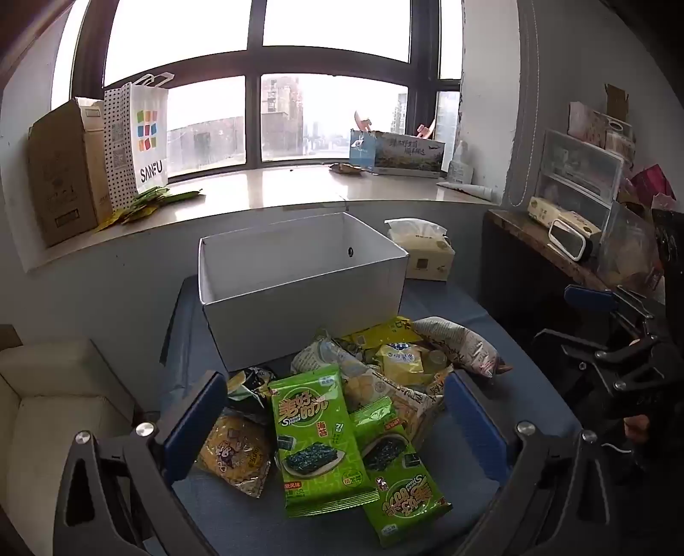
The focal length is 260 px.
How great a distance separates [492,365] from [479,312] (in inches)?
7.82

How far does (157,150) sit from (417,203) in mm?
892

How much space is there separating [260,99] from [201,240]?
2.477 ft

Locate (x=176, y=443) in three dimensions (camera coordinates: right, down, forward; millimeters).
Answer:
(-51, 47, 63)

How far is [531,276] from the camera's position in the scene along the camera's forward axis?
1025mm

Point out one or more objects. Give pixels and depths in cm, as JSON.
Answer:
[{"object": "yellow-brown printed packet", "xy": [235, 453], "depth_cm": 22.8}]

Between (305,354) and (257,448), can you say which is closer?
(257,448)

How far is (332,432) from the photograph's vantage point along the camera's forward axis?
0.705 ft

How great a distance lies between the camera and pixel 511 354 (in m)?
0.375

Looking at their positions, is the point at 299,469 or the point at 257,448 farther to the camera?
the point at 257,448

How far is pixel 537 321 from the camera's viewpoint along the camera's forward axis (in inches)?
44.74

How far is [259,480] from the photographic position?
211 mm

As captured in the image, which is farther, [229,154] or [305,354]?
[229,154]

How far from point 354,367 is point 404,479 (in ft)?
0.426

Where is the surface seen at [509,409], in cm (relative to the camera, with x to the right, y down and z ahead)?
(24.7, 16.2, 29.2)

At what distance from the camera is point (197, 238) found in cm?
49.0

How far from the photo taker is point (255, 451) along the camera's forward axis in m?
0.234

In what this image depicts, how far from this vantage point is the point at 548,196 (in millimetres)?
673
